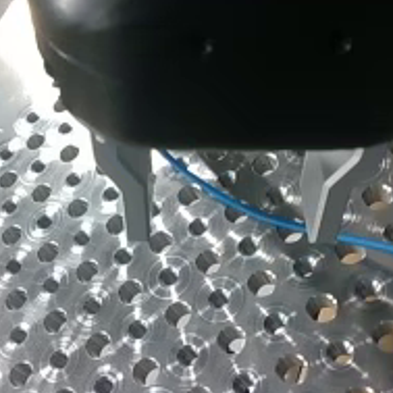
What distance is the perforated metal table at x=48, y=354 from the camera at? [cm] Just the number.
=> 20.8
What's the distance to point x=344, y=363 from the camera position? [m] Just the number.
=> 0.174
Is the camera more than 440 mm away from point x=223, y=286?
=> no
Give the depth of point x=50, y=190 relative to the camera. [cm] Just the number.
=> 24.6
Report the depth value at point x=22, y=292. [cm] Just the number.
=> 22.5
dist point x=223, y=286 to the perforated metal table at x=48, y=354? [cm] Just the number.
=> 6.3
